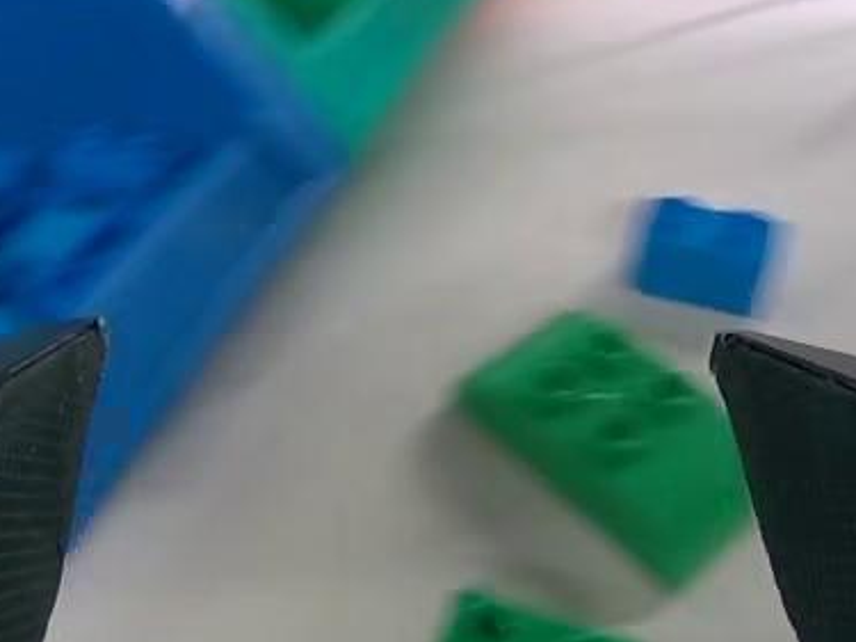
If the image is rotated 180 degrees, which side of the longer green block near (352, 28) does the small blue block near (701, 257) end up on: right or left?
=> left
Is the small blue block near (701, 257) the wrong answer to 'which is more to the right in this image, the small blue block near (701, 257) or the longer green block near (352, 28)?'
=> no
If you cropped rows off the bottom of the photo one at a time, which of the longer green block near (352, 28) or the small blue block near (701, 257) would disappear first?
=> the small blue block
